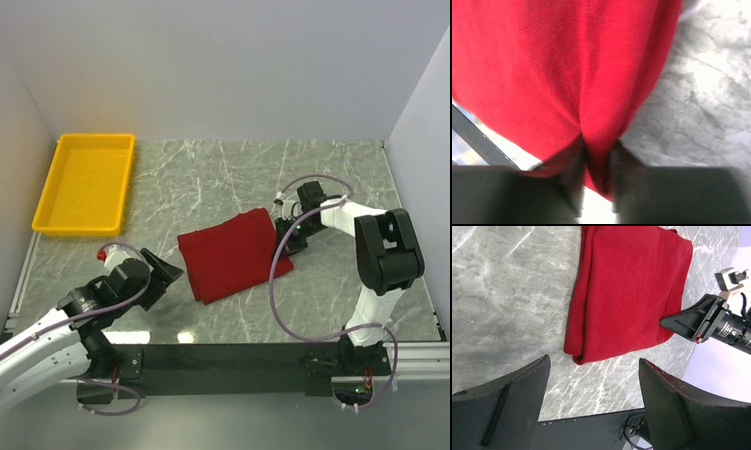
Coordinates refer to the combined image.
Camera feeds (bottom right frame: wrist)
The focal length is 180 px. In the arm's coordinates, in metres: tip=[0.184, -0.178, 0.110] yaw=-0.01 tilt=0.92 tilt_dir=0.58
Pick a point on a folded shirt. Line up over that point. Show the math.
Folded shirt: pixel (629, 286)
Spot straight below the gripper: (532, 329)
Error right in the image ≈ 0.149 m
Error up in the image ≈ 0.036 m
Image right, in the arm's axes = (cos(yaw), sin(yaw)) = (cos(-0.01), sin(-0.01)) = (1.000, -0.010)
Image up, in the arm's axes = (-sin(yaw), cos(yaw)) = (0.010, 1.000)
Move = error right × image right + error up × image up = 0.149 × (1.000, -0.010) + 0.036 × (0.010, 1.000) = (0.149, 0.035) m
Target = tip + move = (0.184, -0.178) + (0.149, 0.035) = (0.333, -0.143) m
Length of the move = √(0.149² + 0.035²) = 0.153 m
Already lined up (within 0.02 m)? 0.153 ≥ 0.02, so no
